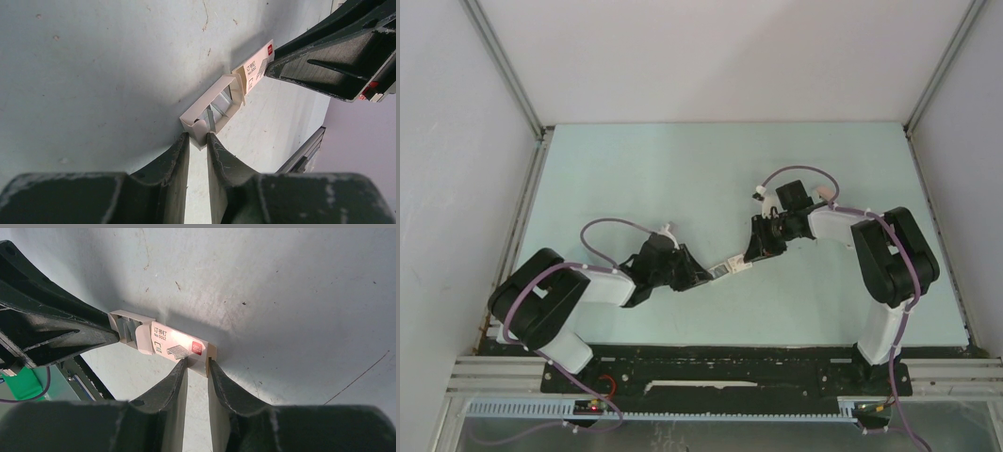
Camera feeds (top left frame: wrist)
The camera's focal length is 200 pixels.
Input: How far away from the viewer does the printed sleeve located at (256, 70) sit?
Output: 0.177m
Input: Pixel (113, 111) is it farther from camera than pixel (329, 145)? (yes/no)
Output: no
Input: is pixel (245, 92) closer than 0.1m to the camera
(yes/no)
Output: no
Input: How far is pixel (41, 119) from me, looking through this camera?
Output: 0.082m
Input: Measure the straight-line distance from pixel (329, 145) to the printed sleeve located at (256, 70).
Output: 0.657m
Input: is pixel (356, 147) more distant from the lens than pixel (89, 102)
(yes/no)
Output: yes
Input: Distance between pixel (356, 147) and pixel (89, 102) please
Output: 0.776m
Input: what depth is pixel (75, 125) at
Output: 0.092m
